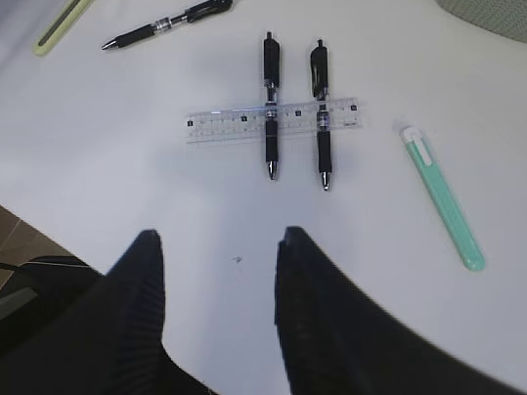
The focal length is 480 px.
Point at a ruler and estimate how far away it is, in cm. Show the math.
Location: (235, 123)
Endpoints: (186, 129), (360, 113)
Size in pixels = √((360 − 186)² + (129 − 113)²) = 175 px
True size ≈ 16.3 cm
Distance = focal length × true size / size in pixels = 480 × 16.3 / 175 = 44.7 cm
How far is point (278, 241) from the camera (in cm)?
41.8
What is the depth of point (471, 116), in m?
0.44
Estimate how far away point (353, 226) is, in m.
0.42
